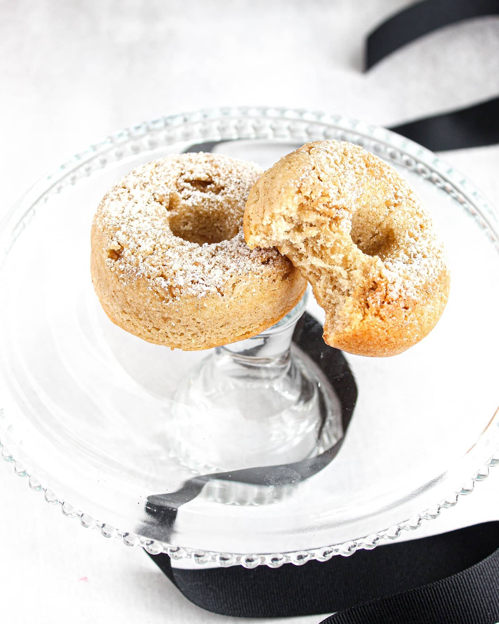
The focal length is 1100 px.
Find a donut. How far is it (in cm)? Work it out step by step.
Position in the image: (354, 245)
Endpoints: (285, 157), (423, 337)
Apparent size = sqrt((423 - 285)^2 + (337 - 157)^2) = 227 px
Real size ≈ 8.2 cm
Depth = focal length * real size / apparent size = 1100 * 8.2 / 227 = 39.7 cm
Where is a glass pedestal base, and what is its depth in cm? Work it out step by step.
Position in the image: (254, 405)
Endpoints: (174, 438), (322, 377)
Apparent size = sqrt((322 - 174)^2 + (438 - 377)^2) = 160 px
Real size ≈ 6.7 cm
Depth = focal length * real size / apparent size = 1100 * 6.7 / 160 = 46.1 cm
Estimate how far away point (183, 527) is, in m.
0.397
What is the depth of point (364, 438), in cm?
43.5
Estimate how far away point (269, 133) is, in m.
0.528
